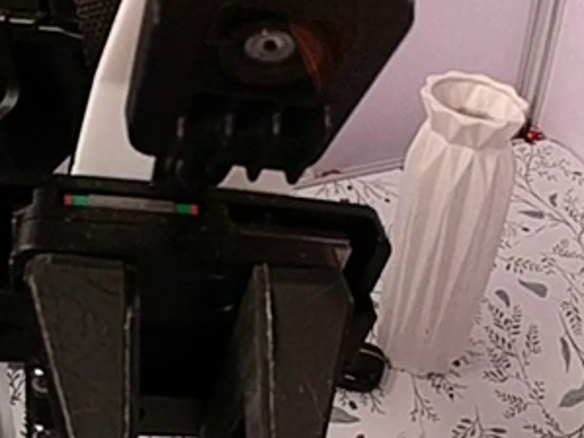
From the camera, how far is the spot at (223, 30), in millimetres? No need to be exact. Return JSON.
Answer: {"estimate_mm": 89}
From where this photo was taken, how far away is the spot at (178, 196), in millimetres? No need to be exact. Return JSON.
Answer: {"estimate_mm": 146}
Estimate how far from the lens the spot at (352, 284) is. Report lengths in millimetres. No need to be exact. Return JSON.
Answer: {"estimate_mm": 163}
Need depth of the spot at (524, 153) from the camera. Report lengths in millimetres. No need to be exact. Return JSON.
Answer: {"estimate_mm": 812}
